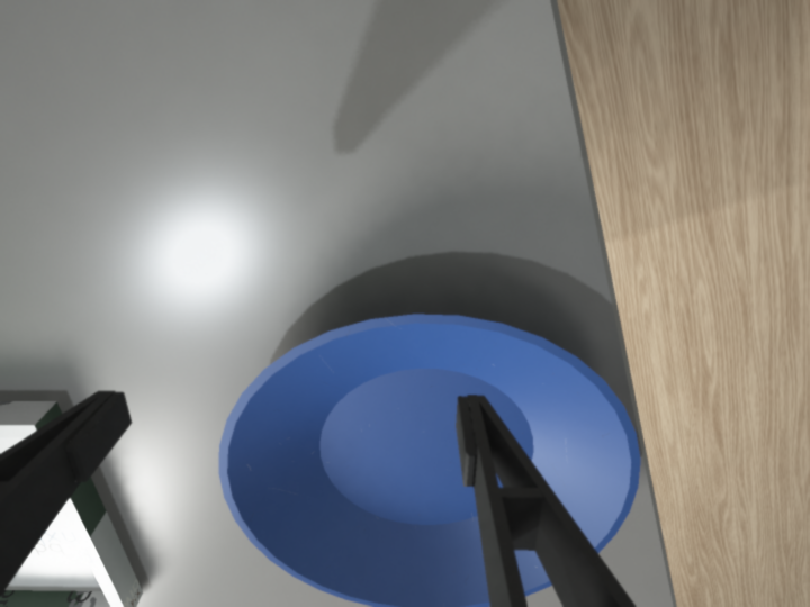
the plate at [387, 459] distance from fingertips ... 10.8 cm
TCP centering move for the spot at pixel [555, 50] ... 5.8 cm right, 6.2 cm up
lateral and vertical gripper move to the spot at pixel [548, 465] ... 7.4 cm right, 7.7 cm down
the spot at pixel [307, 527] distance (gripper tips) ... 12.7 cm
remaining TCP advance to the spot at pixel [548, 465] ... 6.9 cm
